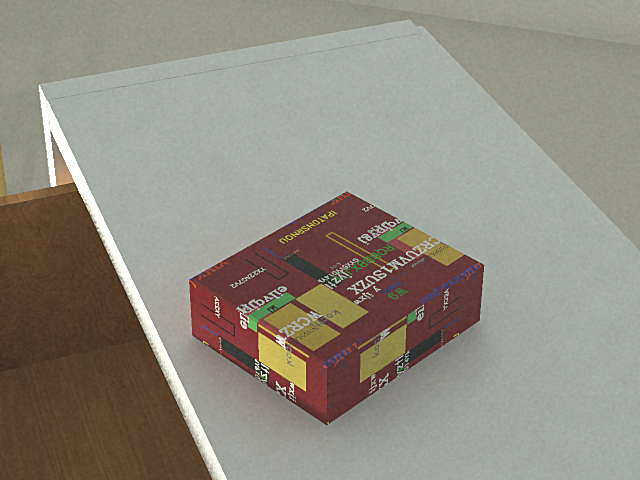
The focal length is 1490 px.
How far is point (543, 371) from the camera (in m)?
0.55
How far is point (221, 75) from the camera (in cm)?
73.7
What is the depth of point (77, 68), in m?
3.94
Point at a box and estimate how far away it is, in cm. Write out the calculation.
Pixel: (336, 304)
Endpoints: (238, 365), (429, 235)
Apparent size = sqrt((429 - 238)^2 + (365 - 235)^2) = 231 px
Actual size: about 9.0 cm
Distance = focal length * actual size / apparent size = 1490 * 9.0 / 231 = 58.1 cm
